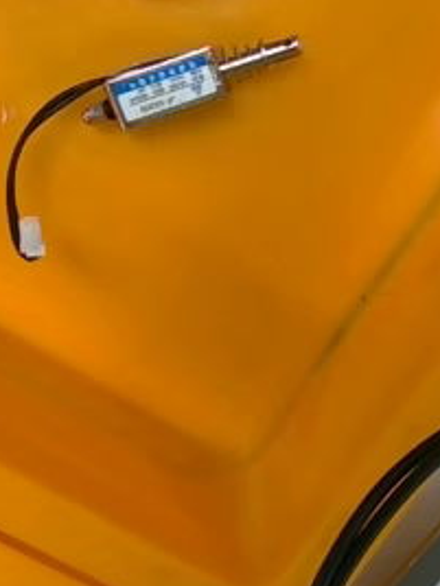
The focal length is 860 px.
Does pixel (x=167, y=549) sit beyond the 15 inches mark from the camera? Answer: no
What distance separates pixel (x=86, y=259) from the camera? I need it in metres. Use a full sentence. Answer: The depth of pixel (x=86, y=259) is 0.259 metres.
